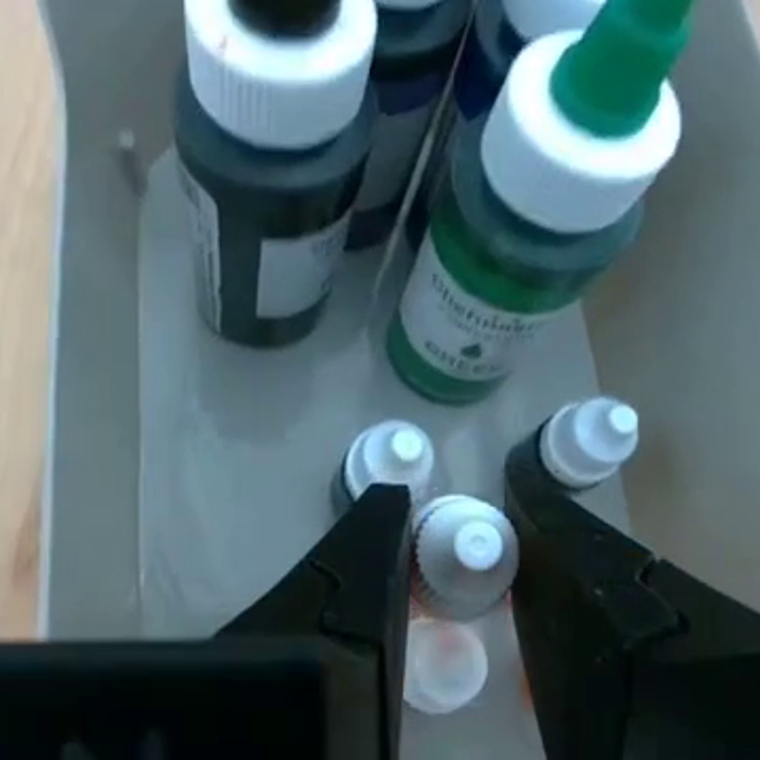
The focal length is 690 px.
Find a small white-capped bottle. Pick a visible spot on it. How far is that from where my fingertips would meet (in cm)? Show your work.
Where the fingertips would meet: at (459, 500), depth ≈ 10.9 cm
Small white-capped bottle: at (463, 568), depth ≈ 8.9 cm
Ahead = object depth − fingertip depth = 8.9 − 10.9 = -2.0 cm
Right of the fingertips ≈ -0.1 cm
Down from the fingertips ≈ 0.6 cm
Straight-line distance = √(ahead² + right² + down²) = √((-2.0)² + (-0.1)² + 0.6²) = 2.1 cm
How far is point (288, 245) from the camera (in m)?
0.128
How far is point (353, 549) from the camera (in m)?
0.077
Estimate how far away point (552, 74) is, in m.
0.097
